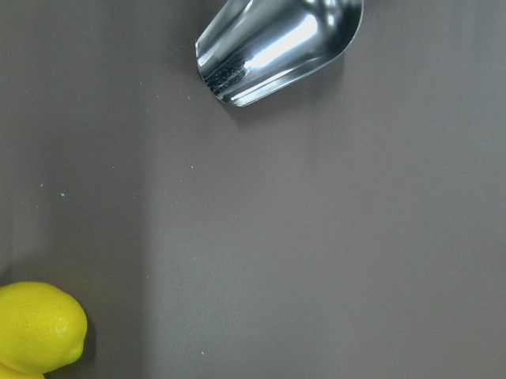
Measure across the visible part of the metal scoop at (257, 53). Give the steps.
Real size ~ 12.4 cm
Edge pixels: (196, 53), (340, 53)
Size in the image = 340 - 196 = 144 px
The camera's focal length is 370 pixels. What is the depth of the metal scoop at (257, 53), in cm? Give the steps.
Distance = focal length * real size / size in the image = 370 * 12.4 / 144 = 31.9 cm
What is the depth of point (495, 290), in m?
0.379
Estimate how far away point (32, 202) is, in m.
0.331
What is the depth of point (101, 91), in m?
0.327
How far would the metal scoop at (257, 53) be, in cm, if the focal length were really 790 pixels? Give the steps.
Distance = focal length * real size / size in the image = 790 * 12.4 / 144 = 68.0 cm
